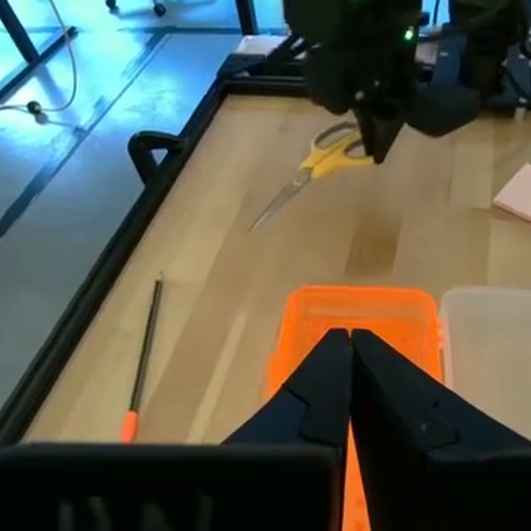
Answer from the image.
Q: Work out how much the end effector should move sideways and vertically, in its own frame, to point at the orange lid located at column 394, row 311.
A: 7.1 cm to the right / 13.2 cm down
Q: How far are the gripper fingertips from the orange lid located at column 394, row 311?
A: approx. 34.3 cm
